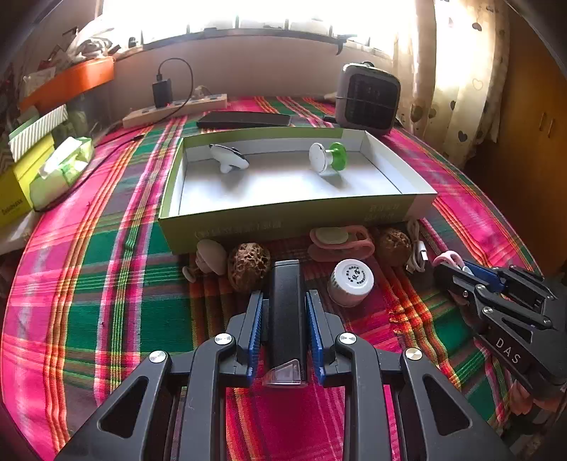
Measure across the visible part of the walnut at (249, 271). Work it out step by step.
Real size ≈ 2.8 cm
Edge pixels: (249, 243), (249, 292)
Size in the image = 292 - 243 = 49 px
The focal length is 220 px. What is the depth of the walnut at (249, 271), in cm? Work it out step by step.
Depth = focal length × real size / size in the image = 220 × 2.8 / 49 = 12.6 cm
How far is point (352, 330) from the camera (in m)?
0.121
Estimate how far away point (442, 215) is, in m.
0.211
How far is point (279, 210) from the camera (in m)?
0.140
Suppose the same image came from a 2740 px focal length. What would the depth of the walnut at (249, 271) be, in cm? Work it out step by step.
Depth = focal length × real size / size in the image = 2740 × 2.8 / 49 = 156.6 cm
